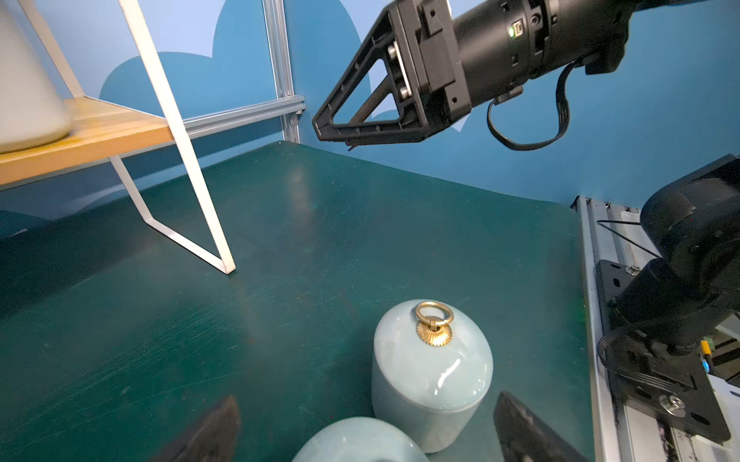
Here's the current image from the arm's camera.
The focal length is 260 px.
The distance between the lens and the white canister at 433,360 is 150 mm.
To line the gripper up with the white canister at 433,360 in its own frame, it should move 39 mm to the right and 32 mm down.
